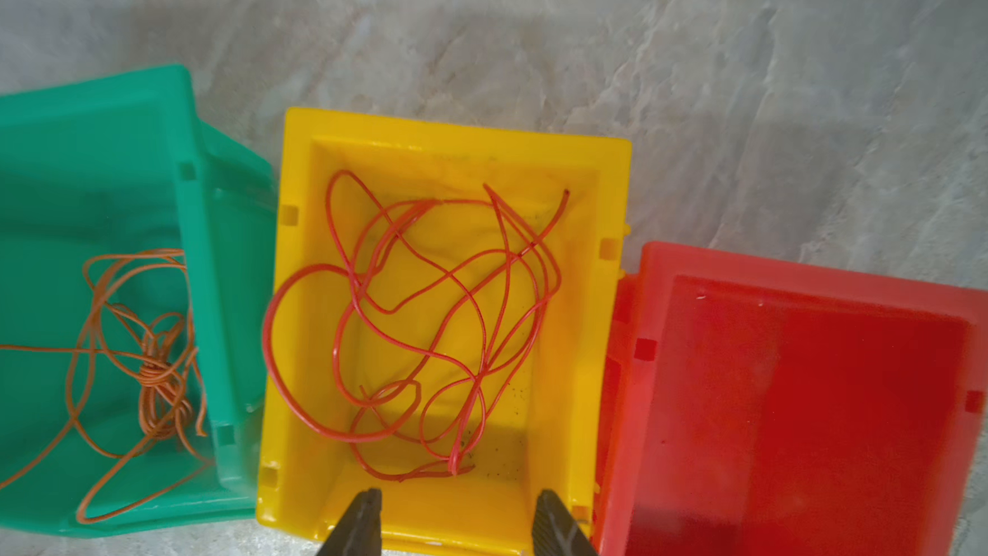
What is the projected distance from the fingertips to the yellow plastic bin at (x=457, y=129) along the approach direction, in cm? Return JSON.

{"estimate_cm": 7.7}

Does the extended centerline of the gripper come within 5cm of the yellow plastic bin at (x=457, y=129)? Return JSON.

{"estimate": false}

